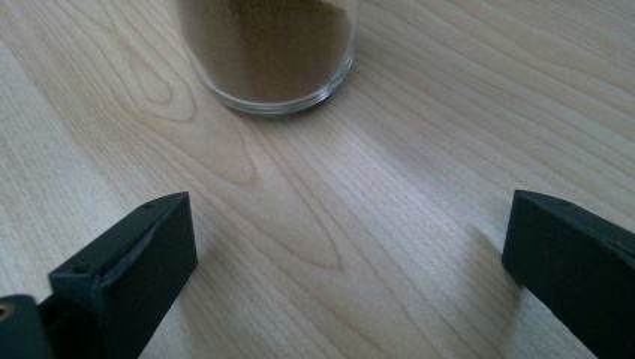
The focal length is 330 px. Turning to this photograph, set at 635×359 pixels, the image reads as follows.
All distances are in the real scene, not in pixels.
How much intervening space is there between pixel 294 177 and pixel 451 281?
0.073 metres

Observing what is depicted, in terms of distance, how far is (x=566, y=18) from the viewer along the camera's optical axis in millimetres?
191

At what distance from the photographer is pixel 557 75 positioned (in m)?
0.168

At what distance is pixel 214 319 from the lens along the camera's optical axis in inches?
4.39

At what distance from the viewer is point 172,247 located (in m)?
0.076

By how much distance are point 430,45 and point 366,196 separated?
10.2 centimetres

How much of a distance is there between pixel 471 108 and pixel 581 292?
106mm

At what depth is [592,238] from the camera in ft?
0.222

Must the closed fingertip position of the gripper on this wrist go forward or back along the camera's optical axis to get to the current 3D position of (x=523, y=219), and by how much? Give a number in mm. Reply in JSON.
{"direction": "back", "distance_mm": 26}

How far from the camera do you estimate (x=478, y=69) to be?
17.0cm

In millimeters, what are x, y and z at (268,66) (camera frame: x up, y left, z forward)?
(44, 19, 126)

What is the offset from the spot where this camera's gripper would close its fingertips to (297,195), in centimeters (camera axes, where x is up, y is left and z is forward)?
(0.0, 1.7, 2.3)

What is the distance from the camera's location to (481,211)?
0.432 ft

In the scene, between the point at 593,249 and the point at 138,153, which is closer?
the point at 593,249

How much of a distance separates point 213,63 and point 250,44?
0.071 ft

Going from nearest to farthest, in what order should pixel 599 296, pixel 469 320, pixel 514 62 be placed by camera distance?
pixel 599 296, pixel 469 320, pixel 514 62

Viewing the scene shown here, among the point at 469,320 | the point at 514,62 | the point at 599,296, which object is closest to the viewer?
the point at 599,296

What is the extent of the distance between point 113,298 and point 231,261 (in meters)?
0.068

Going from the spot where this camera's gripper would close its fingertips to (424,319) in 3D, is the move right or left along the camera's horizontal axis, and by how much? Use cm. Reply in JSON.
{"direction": "right", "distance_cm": 2.8}

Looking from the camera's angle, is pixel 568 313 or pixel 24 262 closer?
pixel 568 313

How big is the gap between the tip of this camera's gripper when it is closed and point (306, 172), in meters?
0.032

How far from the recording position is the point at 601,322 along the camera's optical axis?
67mm

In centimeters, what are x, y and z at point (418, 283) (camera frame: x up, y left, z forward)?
(-3.8, -3.7, 11.8)

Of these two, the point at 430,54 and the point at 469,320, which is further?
the point at 430,54

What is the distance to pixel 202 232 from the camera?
0.418 feet

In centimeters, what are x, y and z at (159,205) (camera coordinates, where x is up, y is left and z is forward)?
(-0.6, 3.8, 7.9)

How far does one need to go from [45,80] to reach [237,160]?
0.115m
